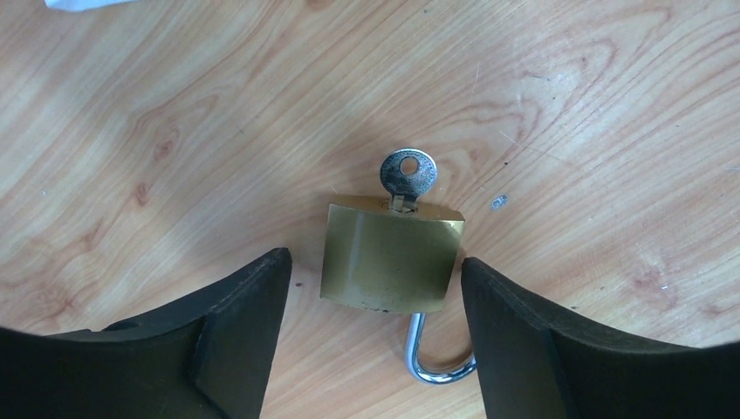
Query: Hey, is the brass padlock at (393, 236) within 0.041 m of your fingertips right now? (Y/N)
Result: Y
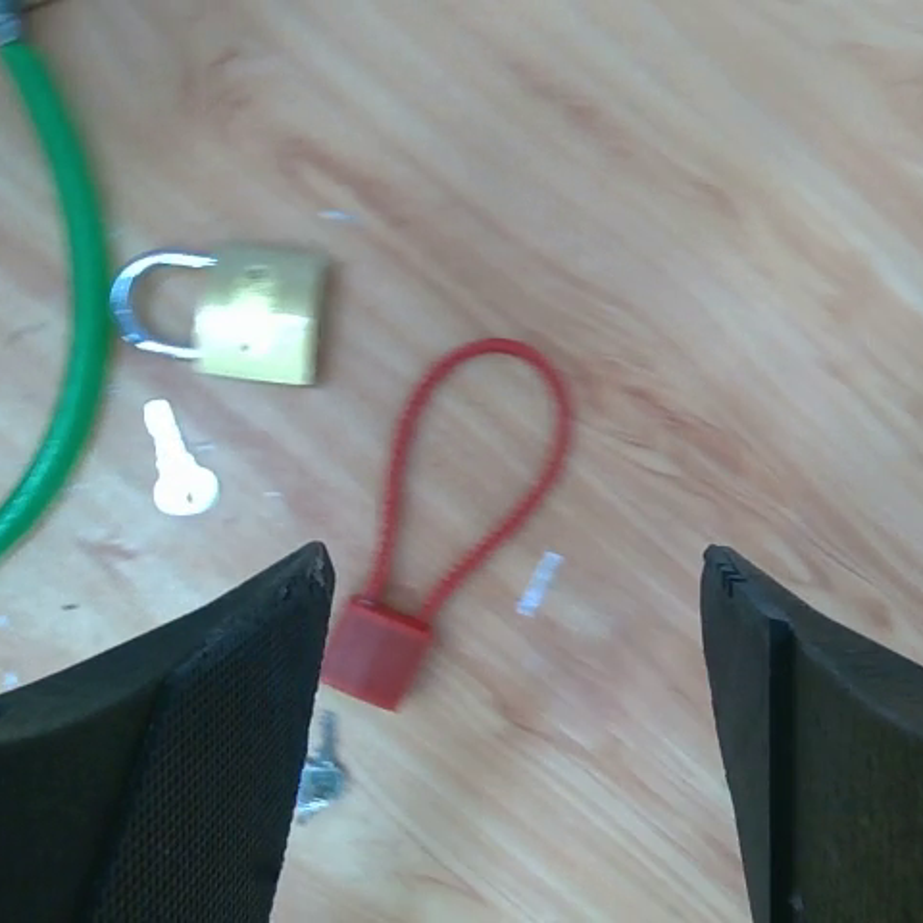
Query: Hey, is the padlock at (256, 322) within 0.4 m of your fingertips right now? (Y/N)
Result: Y
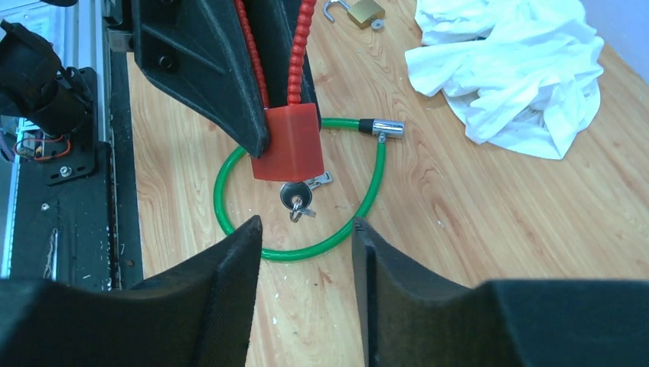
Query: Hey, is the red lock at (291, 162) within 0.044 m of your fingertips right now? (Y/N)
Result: Y
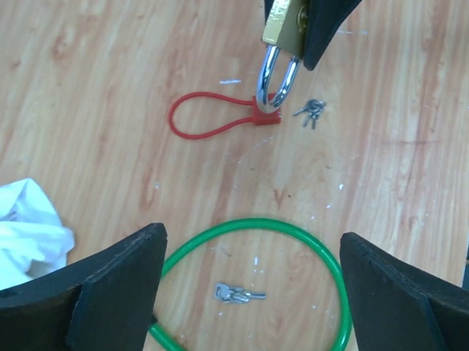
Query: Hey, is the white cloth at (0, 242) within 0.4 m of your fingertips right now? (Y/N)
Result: Y
